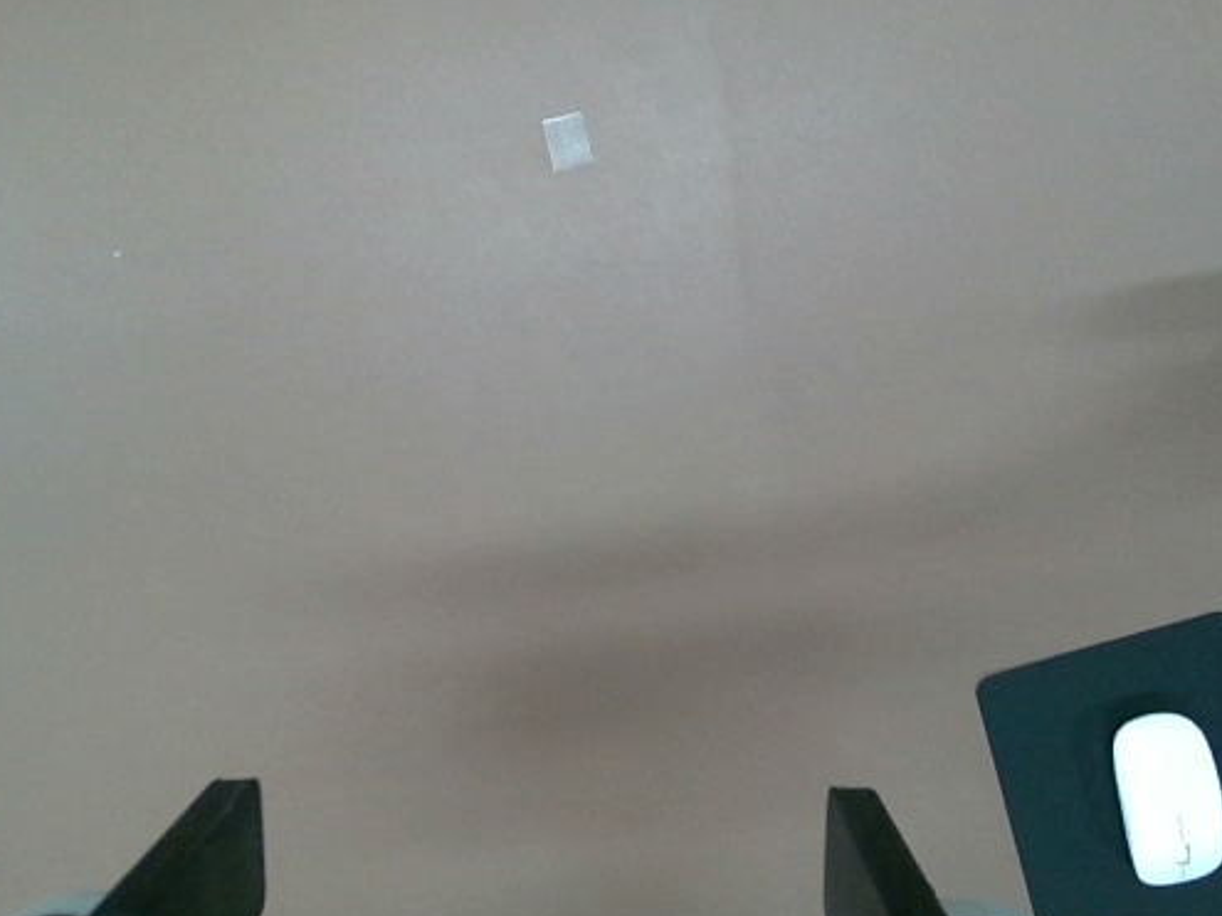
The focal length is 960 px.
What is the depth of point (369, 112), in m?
0.558
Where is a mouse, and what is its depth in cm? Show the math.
Pixel: (1168, 778)
Edge pixels: (1122, 806), (1219, 789)
Size in pixels = √((1219 - 1122)² + (806 - 789)²) = 98 px
Real size ≈ 5.8 cm
Depth = focal length × real size / size in pixels = 960 × 5.8 / 98 = 56.8 cm
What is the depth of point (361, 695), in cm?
60.5
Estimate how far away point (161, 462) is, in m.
0.589
